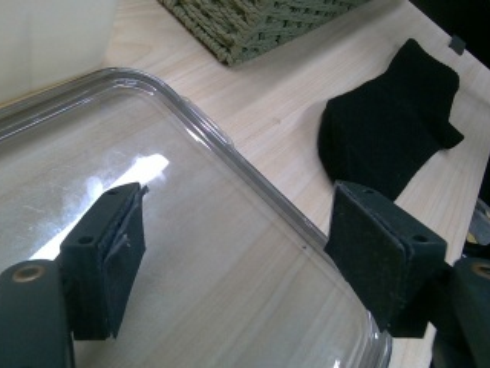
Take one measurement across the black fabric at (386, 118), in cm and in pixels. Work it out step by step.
Real size ≈ 7.7 cm
Edge pixels: (360, 88), (424, 162)
Size in pixels = √((424 - 360)² + (162 - 88)²) = 98 px
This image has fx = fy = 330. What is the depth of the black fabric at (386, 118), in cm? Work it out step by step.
Distance from the camera = focal length · real size / size in pixels = 330 · 7.7 / 98 = 25.9 cm
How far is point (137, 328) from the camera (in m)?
0.126
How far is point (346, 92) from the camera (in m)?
0.263
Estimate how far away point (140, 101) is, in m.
0.181
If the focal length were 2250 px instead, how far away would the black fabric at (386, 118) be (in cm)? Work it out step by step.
Distance from the camera = focal length · real size / size in pixels = 2250 · 7.7 / 98 = 176.8 cm
